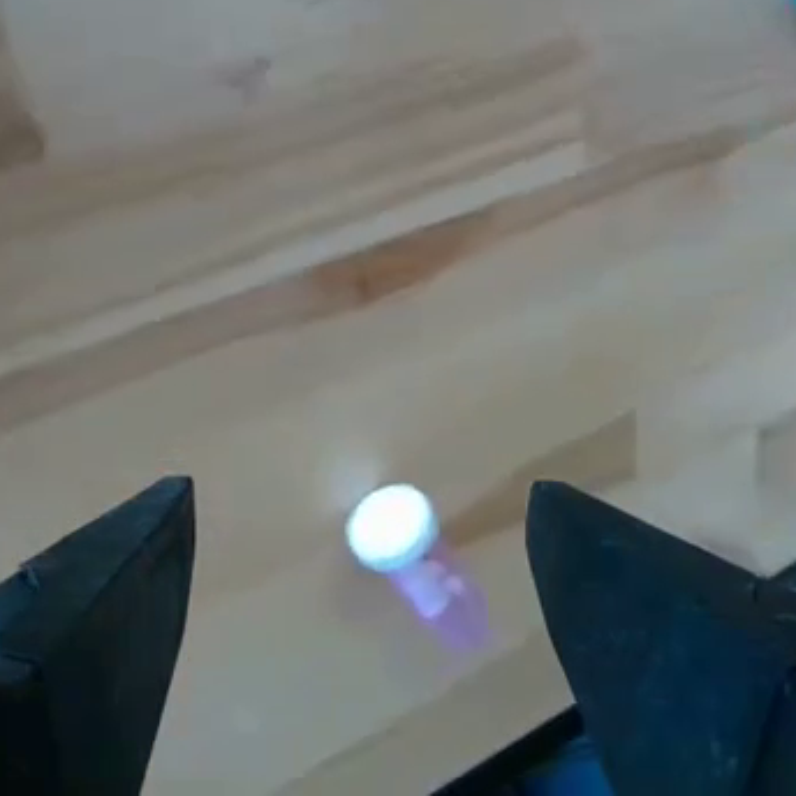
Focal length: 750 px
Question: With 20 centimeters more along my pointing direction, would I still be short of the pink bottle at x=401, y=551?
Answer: No

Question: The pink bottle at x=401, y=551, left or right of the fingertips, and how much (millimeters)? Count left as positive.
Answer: -20

